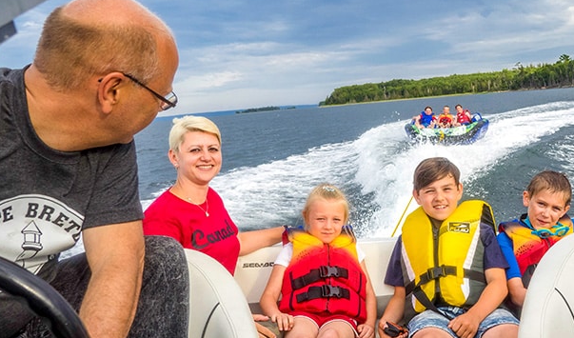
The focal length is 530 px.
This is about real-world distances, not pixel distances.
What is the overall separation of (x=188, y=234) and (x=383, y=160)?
27.1ft

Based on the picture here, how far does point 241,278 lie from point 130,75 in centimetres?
160

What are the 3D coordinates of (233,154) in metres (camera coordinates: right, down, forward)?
(-1.79, -0.48, 17.89)

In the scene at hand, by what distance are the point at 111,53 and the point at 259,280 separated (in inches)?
66.4

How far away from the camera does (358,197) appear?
25.1 feet

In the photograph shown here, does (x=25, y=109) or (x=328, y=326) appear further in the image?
(x=328, y=326)

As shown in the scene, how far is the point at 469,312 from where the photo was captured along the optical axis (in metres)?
2.07

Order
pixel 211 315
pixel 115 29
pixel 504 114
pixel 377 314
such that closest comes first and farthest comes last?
pixel 115 29, pixel 211 315, pixel 377 314, pixel 504 114

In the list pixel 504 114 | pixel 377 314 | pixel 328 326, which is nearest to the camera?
pixel 328 326

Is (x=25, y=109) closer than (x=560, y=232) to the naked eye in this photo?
Yes

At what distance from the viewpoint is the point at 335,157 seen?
1233 centimetres

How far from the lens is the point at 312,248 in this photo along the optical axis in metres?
2.50

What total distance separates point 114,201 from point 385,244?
1.59m

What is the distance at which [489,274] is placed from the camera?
224 centimetres

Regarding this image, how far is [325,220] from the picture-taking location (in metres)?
2.53

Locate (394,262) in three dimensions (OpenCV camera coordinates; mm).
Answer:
(505, 438, 2473)

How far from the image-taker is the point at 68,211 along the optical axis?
1396 mm

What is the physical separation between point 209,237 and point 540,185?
5.15 feet

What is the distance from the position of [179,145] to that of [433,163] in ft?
3.88

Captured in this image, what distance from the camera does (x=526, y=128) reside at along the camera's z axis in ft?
42.9

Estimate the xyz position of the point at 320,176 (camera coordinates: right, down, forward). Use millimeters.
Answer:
(617, 142, 9785)

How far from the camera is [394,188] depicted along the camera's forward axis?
7.61 metres

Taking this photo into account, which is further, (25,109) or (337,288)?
(337,288)
